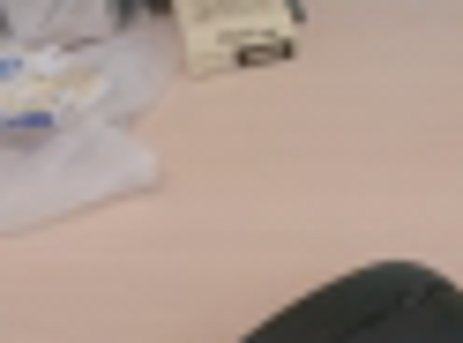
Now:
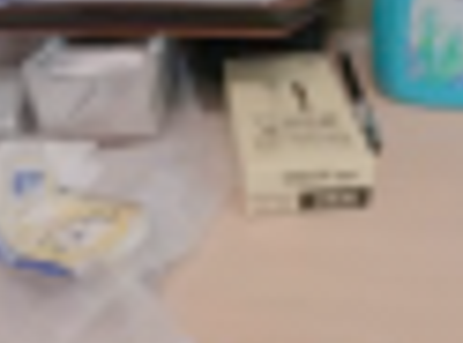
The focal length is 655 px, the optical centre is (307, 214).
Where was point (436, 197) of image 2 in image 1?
[353, 45]
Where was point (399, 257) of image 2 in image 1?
[321, 86]
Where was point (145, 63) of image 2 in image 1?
out of view
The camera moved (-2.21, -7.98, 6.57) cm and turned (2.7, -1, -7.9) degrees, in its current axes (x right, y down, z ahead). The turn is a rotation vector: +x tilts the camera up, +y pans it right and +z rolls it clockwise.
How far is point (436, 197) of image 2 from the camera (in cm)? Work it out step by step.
Match in image 1: (353, 45)
Lens distortion: too large to triangulate
Estimated depth ≈ 37.9 cm
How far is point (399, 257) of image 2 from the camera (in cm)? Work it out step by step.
Match in image 1: (321, 86)
Lens distortion: small
Without the rotation = (321, 86) rotated by (-2.7, 1, 7.9) degrees = (347, 121)
Parallax in y = 121 - 257 = -136 px
Pixels from centre = 121 - 214 = -93 px
Depth = (focal length * move down - pixels from centre * move ahead) / parallax = (655 * (-7.98) - (-93) * 6.57) / (-136) = (-5226.9 - (-611.01)) / (-136) = -4615.89 / (-136) = 33.9 cm
